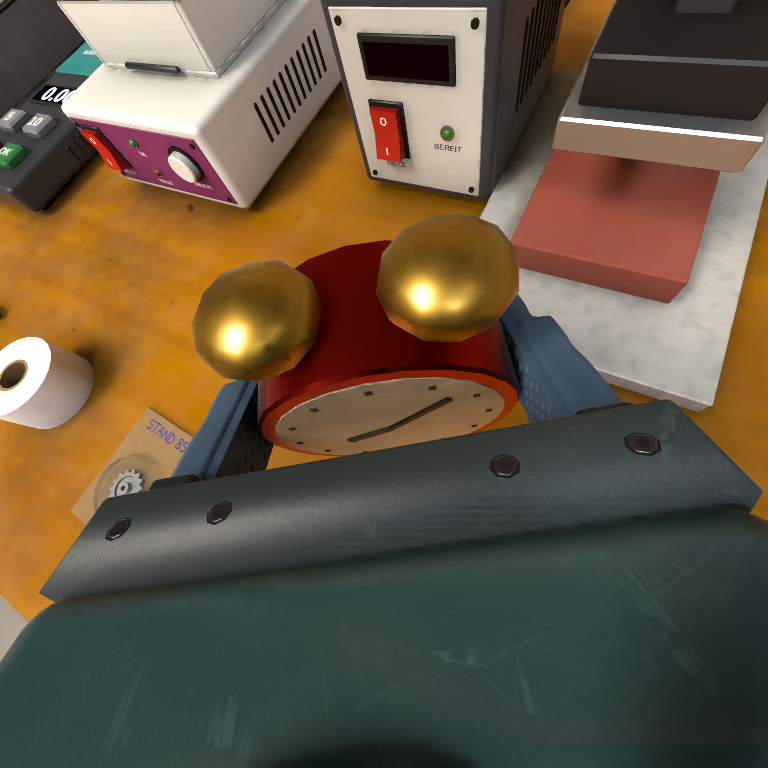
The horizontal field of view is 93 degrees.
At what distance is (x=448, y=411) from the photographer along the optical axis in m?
0.114

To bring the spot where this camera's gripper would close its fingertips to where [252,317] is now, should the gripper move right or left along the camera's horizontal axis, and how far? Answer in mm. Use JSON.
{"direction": "left", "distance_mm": 29}

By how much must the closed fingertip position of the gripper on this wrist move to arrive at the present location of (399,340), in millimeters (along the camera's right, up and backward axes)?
(4, -10, 65)

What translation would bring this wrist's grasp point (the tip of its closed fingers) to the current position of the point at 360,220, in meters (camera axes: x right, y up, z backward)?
(-0.018, 0.107, -0.134)

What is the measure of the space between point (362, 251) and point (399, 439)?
0.070m

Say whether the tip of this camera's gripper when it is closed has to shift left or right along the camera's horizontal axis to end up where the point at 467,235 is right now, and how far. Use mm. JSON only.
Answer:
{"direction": "right", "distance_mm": 18}

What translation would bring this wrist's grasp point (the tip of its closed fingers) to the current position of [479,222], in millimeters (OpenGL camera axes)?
(22, 15, 70)

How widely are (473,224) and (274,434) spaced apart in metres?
0.082

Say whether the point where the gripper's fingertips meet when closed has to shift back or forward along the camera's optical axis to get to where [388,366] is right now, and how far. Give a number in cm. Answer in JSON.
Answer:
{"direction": "back", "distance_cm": 6.8}

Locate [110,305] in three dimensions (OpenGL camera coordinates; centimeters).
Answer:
(-22.9, 6.6, -30.6)

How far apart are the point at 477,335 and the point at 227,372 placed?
0.063m

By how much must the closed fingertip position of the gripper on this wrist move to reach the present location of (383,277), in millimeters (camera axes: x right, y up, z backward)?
(0, 4, 68)

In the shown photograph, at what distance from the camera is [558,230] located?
208 millimetres

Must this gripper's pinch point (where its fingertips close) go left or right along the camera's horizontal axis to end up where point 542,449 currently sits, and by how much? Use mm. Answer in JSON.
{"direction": "right", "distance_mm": 26}

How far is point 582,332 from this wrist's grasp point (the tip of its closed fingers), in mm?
123

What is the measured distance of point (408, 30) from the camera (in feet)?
0.603

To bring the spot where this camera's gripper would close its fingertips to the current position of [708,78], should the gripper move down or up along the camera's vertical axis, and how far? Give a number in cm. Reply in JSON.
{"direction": "up", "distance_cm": 8.4}

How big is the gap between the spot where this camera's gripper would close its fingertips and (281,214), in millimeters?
214

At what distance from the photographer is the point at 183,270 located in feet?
0.997

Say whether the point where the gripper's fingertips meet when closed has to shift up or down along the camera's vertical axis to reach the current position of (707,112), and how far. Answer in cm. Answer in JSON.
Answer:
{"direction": "up", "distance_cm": 7.8}
